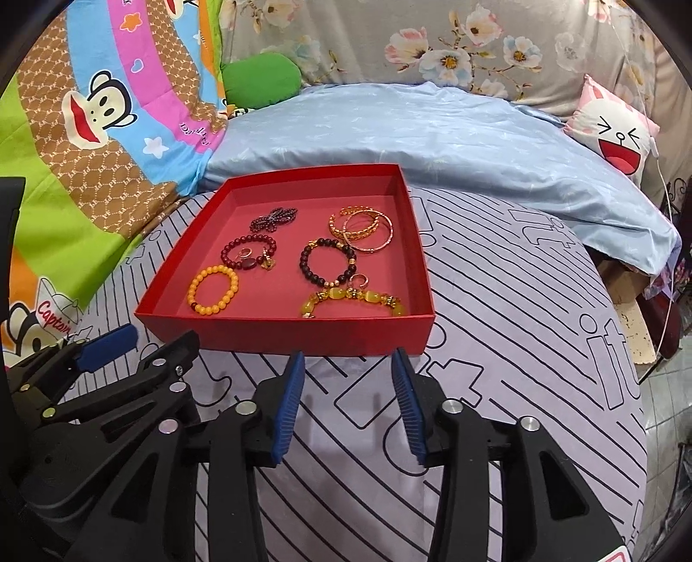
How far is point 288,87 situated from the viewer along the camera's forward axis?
827mm

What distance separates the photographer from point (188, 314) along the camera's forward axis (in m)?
0.235

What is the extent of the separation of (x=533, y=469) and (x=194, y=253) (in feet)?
1.077

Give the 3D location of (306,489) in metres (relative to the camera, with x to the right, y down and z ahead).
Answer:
(-0.026, 0.128, 0.136)

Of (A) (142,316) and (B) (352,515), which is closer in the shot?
(B) (352,515)

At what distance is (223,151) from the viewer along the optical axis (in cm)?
46.9

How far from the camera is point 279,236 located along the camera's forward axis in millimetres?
303

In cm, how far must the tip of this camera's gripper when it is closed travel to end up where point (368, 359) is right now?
6.9

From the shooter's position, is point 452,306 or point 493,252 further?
point 493,252

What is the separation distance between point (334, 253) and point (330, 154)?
0.230 metres

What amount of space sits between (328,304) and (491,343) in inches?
5.59

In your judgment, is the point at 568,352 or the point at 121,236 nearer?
the point at 568,352

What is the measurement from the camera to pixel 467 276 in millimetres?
241

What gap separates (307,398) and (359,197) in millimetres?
266

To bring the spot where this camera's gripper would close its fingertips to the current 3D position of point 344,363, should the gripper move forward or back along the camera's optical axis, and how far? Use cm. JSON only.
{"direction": "forward", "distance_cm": 6.5}

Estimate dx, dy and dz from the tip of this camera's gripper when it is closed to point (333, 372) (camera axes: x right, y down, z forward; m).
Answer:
(-0.011, 0.023, 0.061)

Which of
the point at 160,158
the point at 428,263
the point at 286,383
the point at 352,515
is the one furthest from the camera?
the point at 160,158

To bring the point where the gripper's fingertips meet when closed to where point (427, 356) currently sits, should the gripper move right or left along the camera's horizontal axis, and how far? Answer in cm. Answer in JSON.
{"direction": "right", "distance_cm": 5.9}

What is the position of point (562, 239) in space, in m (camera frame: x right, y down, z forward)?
(0.296, -0.071, 0.276)

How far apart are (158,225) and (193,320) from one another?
32.8cm

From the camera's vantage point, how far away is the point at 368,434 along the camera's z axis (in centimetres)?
15.9

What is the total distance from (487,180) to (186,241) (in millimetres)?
435

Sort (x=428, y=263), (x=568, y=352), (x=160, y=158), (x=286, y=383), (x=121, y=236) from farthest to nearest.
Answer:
(x=160, y=158), (x=121, y=236), (x=428, y=263), (x=568, y=352), (x=286, y=383)

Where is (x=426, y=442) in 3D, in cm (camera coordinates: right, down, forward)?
(2.3, 4.3, 6.5)

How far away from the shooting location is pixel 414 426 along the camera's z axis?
3.00 inches

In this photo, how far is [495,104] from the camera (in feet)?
2.300

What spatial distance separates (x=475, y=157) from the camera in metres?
0.372
